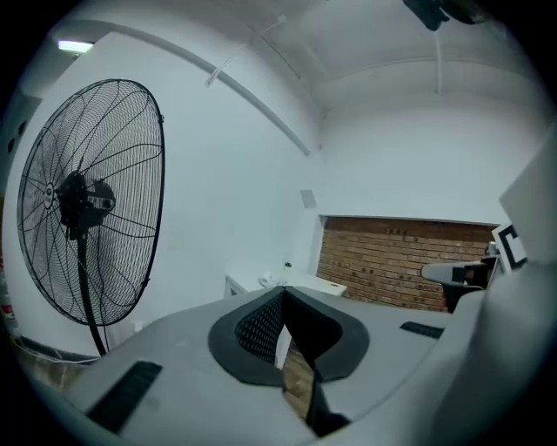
| the spot at [386, 184]-to-spot at [320, 235] depth gap (centimetres) | 46.5 |
| depth to the spot at [389, 161] (centimetres) | 99.0 |
| closer one (the spot at [233, 248], the spot at [188, 229]) | spot at [188, 229] |
| distance from the spot at [195, 215] to the spot at [386, 184] (centimetres) | 152.9 |
| 3D dist the spot at [184, 301] to the spot at [389, 161] (centimetres) | 197.9 |
